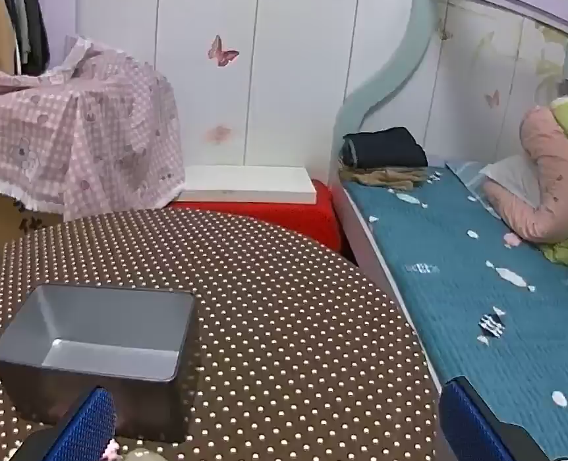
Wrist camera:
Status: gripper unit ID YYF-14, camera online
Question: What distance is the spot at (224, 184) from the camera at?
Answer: 1576 mm

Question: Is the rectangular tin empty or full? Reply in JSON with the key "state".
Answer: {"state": "empty"}

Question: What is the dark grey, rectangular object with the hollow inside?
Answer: A metal baking tin

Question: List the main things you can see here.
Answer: Tin, round table, bed, pink checked cloth, folded clothes, white board, gripper fingers

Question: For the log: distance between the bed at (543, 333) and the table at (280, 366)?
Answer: 823 mm

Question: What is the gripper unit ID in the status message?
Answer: YYF-14

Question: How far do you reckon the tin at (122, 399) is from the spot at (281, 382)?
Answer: 135 mm

